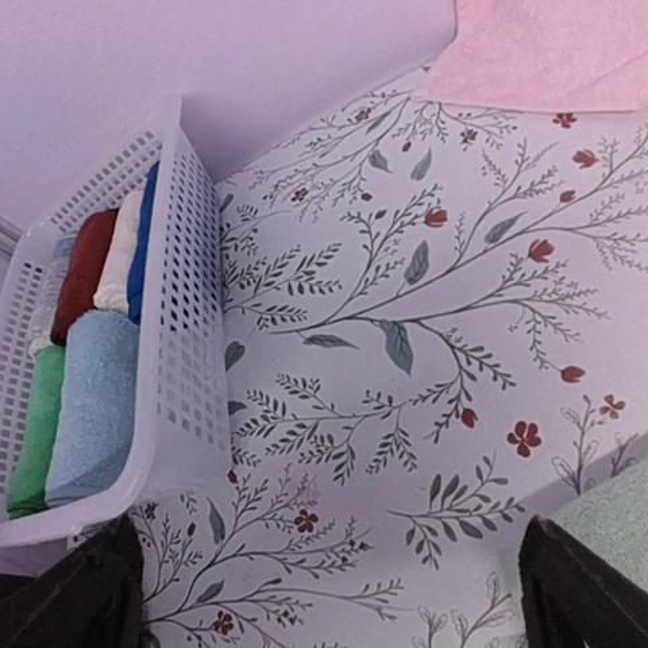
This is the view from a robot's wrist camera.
Q: How should the gripper move laterally to back off from the mint towel at 97,401: to the right or to the left?
A: right
Q: If the gripper moves 4 inches straight forward, do its fingertips undershoot the position level with the mint towel at 97,401? Return a boolean.
A: true
Q: The green towel at 26,496 right or left of gripper?
A: left
Q: Hey, if I nudge the gripper 3 inches forward, are the fingertips going to end up short of the green towel at 26,496? Return a boolean.
A: true
